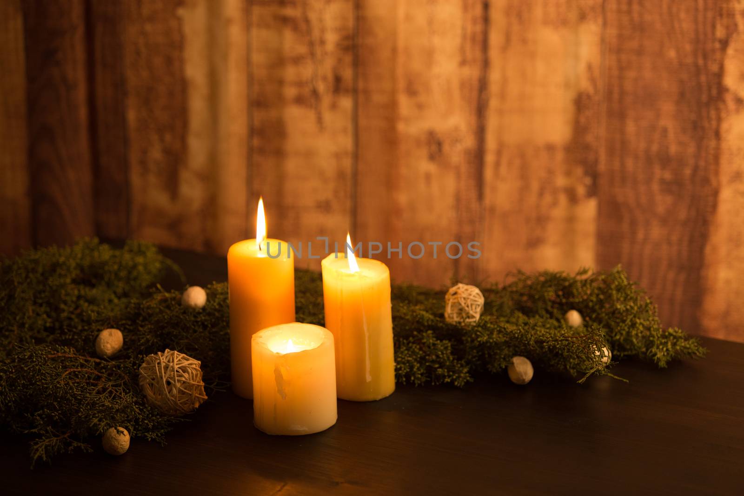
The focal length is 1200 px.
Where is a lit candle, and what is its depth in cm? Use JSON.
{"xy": [257, 295], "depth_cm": 107.6}
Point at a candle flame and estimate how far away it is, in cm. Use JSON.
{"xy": [260, 224], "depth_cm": 111.1}
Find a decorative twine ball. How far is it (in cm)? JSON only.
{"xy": [172, 382], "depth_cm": 103.0}
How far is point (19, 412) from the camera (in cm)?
103.3
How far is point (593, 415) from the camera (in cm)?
105.5
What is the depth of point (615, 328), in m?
1.169
